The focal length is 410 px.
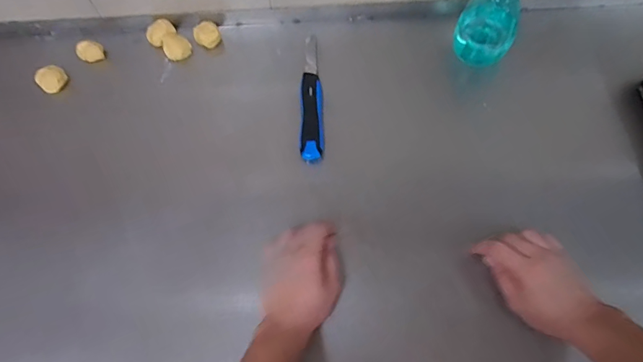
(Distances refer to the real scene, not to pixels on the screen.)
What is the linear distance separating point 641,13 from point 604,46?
97 mm

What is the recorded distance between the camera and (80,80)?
0.707 m

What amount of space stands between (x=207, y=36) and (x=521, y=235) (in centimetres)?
57.7

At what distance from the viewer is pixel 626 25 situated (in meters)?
0.704

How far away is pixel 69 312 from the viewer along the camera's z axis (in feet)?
1.768

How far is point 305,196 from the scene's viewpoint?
59.1cm

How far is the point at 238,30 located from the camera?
0.733 metres

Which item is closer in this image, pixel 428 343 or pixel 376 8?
pixel 428 343

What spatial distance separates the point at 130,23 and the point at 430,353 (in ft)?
2.378

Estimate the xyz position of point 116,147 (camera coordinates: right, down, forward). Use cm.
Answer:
(-32.2, -5.2, 65.1)

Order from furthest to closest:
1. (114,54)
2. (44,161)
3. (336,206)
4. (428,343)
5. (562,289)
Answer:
1. (114,54)
2. (44,161)
3. (336,206)
4. (428,343)
5. (562,289)

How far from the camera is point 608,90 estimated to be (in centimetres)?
64.3

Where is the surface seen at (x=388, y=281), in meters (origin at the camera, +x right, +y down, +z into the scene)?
(0.085, 0.128, 0.527)

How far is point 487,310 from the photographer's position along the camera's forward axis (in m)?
0.514

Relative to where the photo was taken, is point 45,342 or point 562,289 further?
point 45,342

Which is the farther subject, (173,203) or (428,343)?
(173,203)

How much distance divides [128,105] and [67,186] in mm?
160

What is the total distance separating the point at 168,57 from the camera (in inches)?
27.89

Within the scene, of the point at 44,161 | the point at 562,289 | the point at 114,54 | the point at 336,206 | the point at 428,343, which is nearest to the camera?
the point at 562,289

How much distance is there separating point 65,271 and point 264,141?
0.328 m

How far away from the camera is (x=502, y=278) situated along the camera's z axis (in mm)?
499

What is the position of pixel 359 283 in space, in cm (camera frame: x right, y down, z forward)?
(4.8, 13.0, 52.5)

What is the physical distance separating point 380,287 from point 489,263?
140 mm
